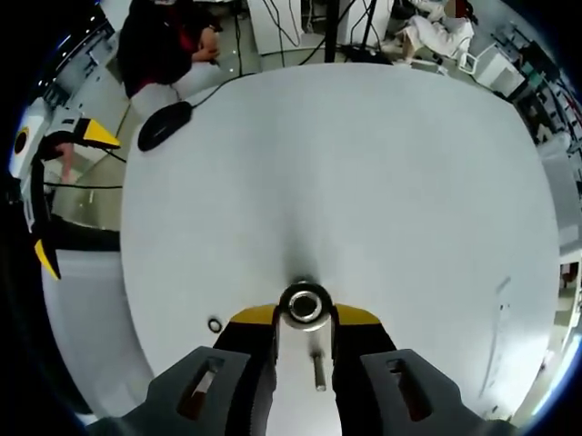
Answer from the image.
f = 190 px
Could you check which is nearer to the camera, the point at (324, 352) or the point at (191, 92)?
The point at (324, 352) is the nearer one.
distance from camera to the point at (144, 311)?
It's about 184 millimeters away.
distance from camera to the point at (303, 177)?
About 206 millimeters.
